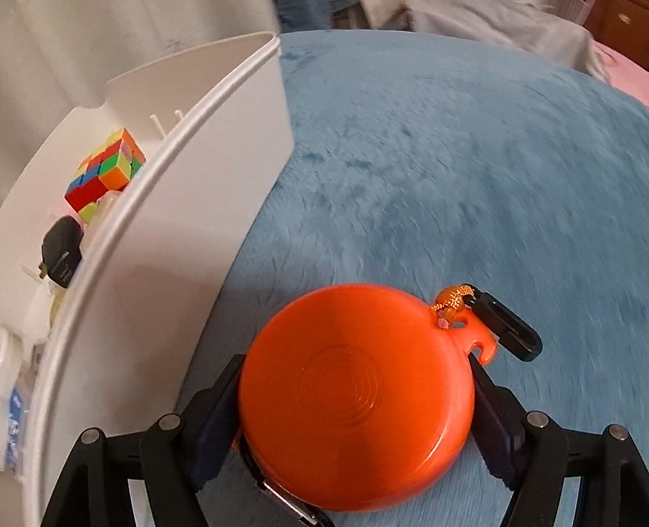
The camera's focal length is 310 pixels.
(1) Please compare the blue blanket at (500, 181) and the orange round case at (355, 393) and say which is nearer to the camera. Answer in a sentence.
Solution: I'd say the orange round case.
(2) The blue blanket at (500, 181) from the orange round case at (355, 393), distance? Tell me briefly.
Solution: Roughly 6.4 in.
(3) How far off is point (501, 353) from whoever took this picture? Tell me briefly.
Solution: 4.8 in.
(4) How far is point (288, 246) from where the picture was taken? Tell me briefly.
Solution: Estimated at 6.7 in.
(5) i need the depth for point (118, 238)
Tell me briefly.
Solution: Maybe 3.4 in.
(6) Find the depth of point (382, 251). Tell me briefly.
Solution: 6.3 in or so.
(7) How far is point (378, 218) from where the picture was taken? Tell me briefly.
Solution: Around 6.7 in.
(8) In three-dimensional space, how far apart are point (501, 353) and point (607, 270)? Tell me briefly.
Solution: Around 3.7 in.
